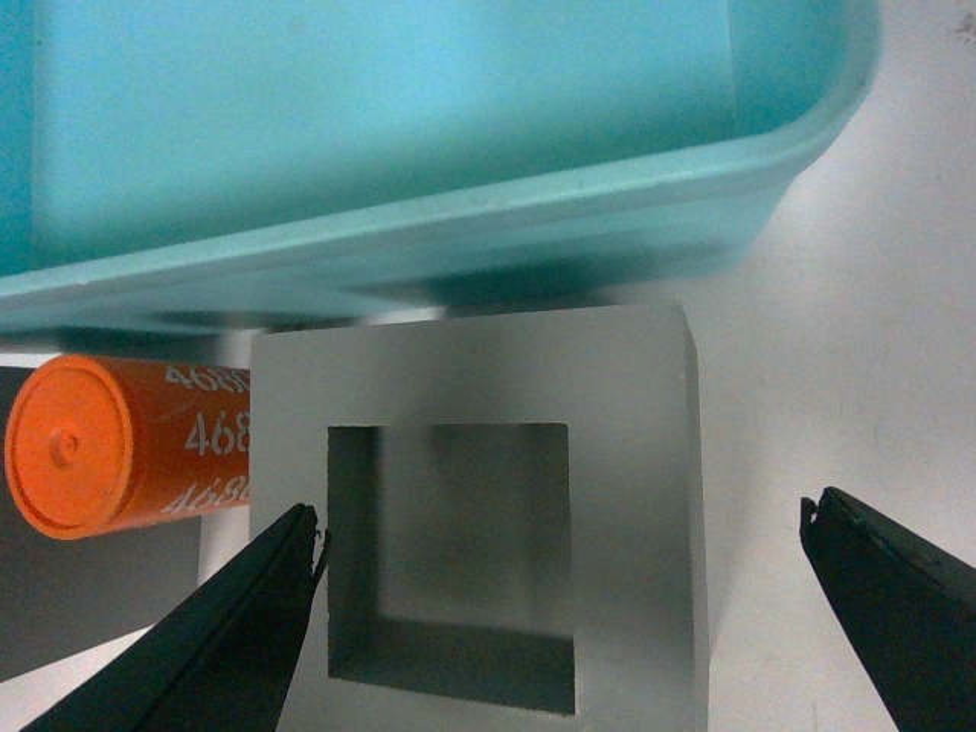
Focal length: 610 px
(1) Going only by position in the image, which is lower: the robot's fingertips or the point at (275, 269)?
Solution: the robot's fingertips
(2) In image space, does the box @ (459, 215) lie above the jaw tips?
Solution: yes
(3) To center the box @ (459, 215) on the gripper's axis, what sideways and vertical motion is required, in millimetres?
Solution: left: 13 millimeters / up: 44 millimeters
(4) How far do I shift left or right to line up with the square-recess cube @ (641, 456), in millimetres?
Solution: right: 18 millimeters
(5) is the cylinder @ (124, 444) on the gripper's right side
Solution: no
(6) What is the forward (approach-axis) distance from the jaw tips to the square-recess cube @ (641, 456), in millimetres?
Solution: 8 millimeters
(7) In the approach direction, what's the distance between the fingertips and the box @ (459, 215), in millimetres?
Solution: 19 millimeters
